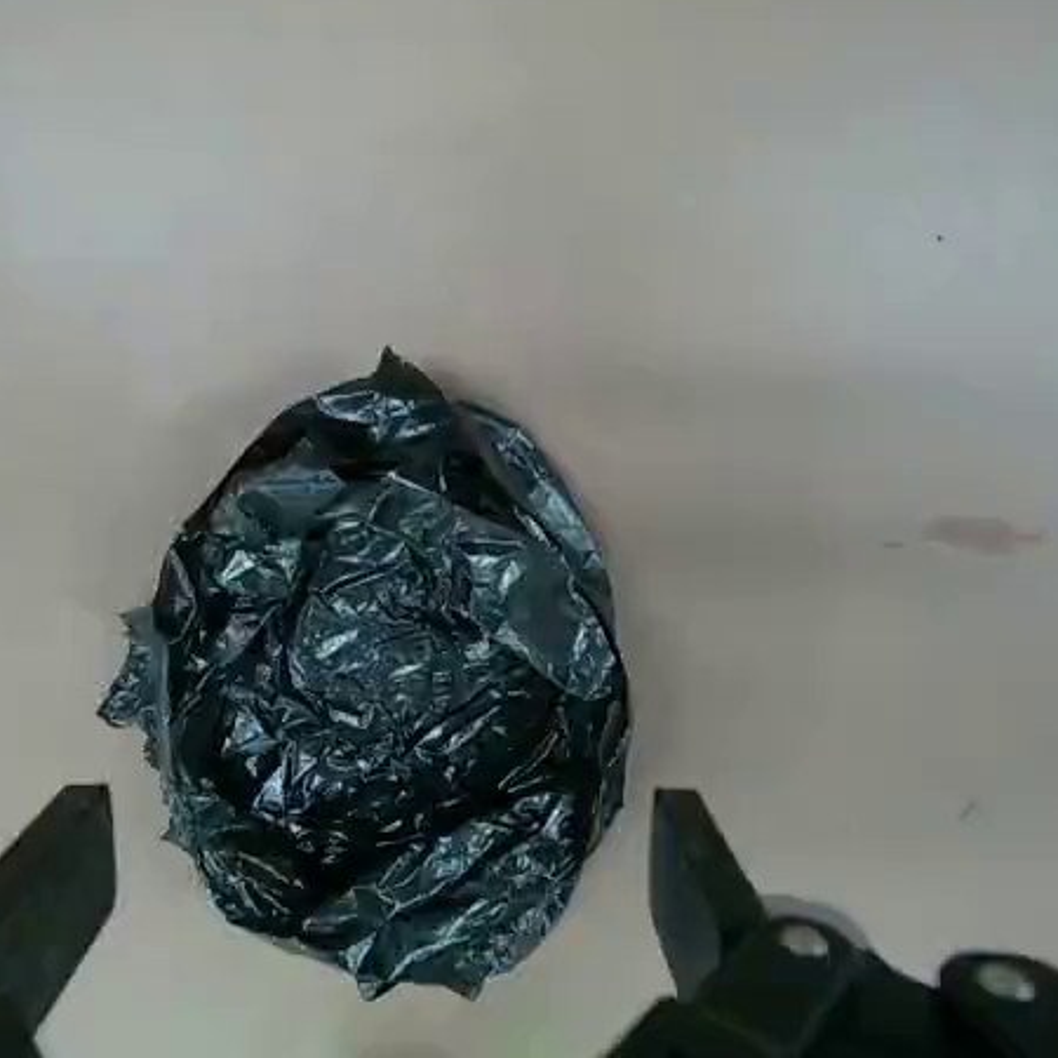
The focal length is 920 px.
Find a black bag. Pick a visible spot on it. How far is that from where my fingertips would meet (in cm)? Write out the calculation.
Where the fingertips would meet: at (388, 802), depth: about 15.6 cm
Black bag: at (372, 680), depth: about 60.4 cm
Ahead = object depth - fingertip depth = 60.4 - 15.6 = 44.8 cm
Right of the fingertips: about -3.4 cm
Down from the fingertips: about 6.4 cm
Distance = sqrt(ahead^2 + right^2 + down^2) = sqrt(44.8^2 + (-3.4)^2 + 6.4^2) = 45.4 cm
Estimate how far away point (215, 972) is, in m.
0.674
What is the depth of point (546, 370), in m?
0.568
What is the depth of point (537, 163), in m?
0.538
